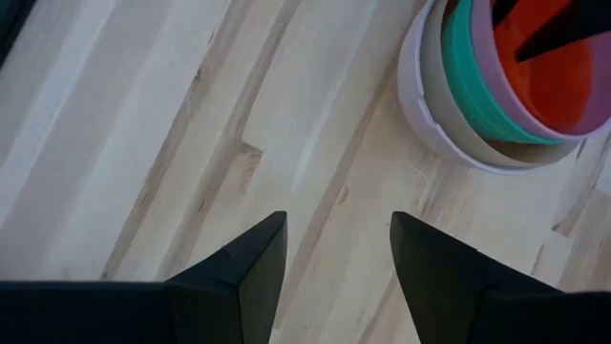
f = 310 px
- Pulling the green bowl @ (x=491, y=122) to centre it in the picture: is the leading edge its left or right side?
- Left
- Tapping the pink bowl @ (x=595, y=120) on its left edge sends it which way, away from the centre or toward the centre of the image?
- Away from the centre
